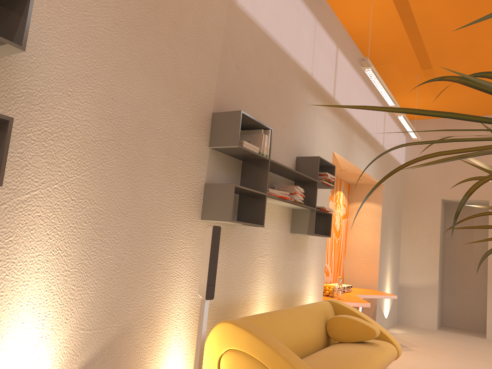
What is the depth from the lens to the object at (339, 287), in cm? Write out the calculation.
Opposite edges: (341, 276), (337, 296)
Physical size across the line of sight ~ 26.5 cm
Size in the image = sqrt((341 - 337)**2 + (296 - 276)**2) = 20 px
Focal length ~ 430 px
Distance from the camera = focal length * physical size / size in the image = 430 * 26.5 / 20 = 569.8 cm
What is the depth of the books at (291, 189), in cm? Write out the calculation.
Opposite edges: (274, 188), (303, 189)
Physical size across the line of sight ~ 26.9 cm
Size in the image = sqrt((303 - 274)**2 + (189 - 188)**2) = 29 px
Distance from the camera = focal length * physical size / size in the image = 430 * 26.9 / 29 = 398.9 cm
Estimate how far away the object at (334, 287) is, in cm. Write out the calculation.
Opposite edges: (324, 285), (345, 286)
Physical size across the line of sight ~ 30.7 cm
Size in the image = sqrt((345 - 324)**2 + (286 - 285)**2) = 21 px
Distance from the camera = focal length * physical size / size in the image = 430 * 30.7 / 21 = 628.6 cm
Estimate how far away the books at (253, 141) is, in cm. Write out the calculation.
Opposite edges: (239, 137), (263, 137)
Physical size across the line of sight ~ 18.9 cm
Size in the image = 263 - 239 = 24 px
Distance from the camera = focal length * physical size / size in the image = 430 * 18.9 / 24 = 338.6 cm
